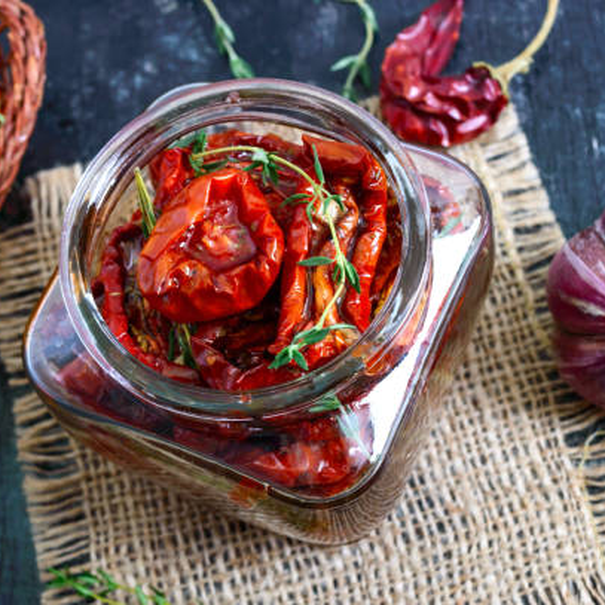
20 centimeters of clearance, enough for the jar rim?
Yep
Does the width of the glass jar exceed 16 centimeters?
Nope
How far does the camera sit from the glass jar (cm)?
30.1 centimeters
